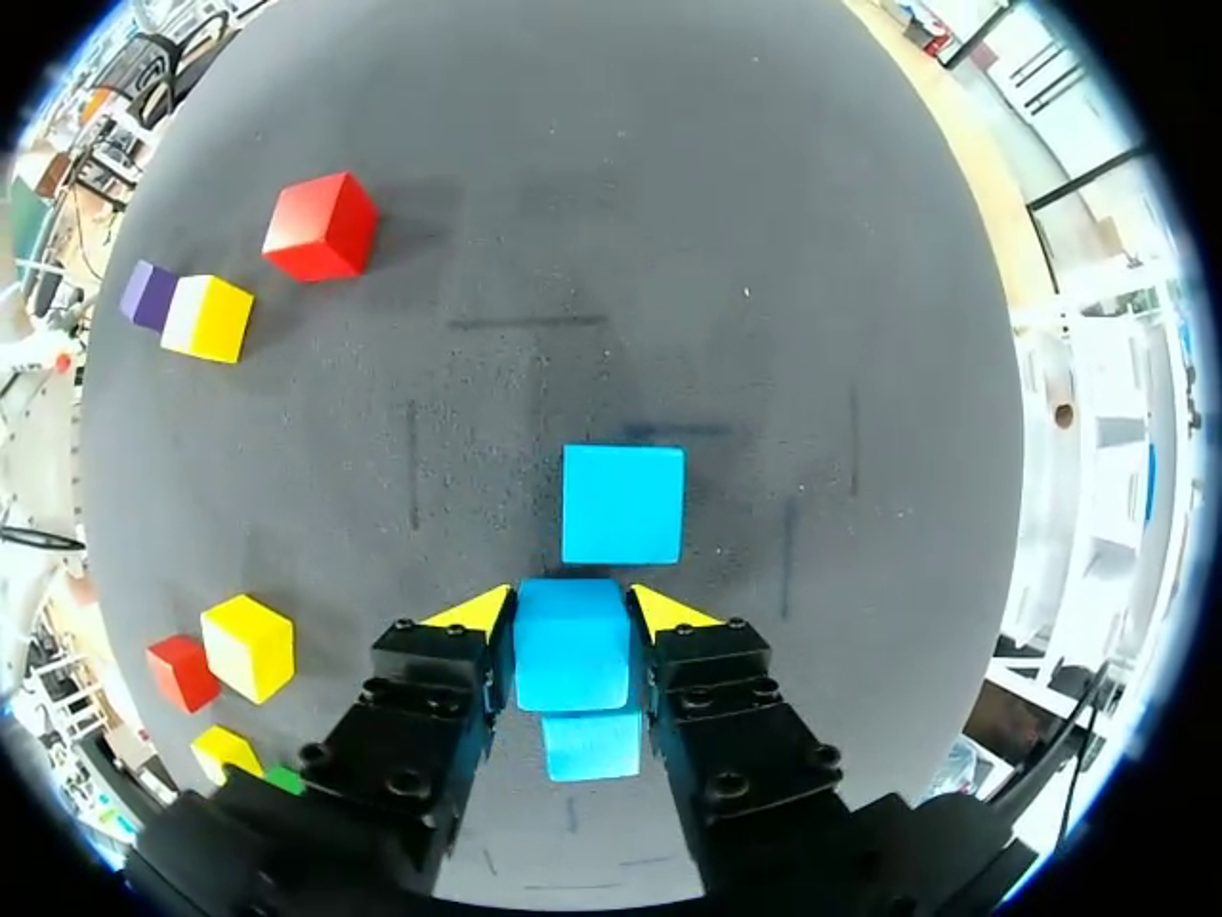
(1) Is the blue cube at [621, 514] on the right-hand or left-hand side of the red cube at [325, 218] in this picture?
Solution: right
(2) From this view, does the blue cube at [621, 514] appear narrower than 7 centimetres? (yes/no)
Solution: yes
(3) As seen in the frame, should the red cube at [325, 218] be carried up or down to reach the blue cube at [621, 514]?
Solution: down
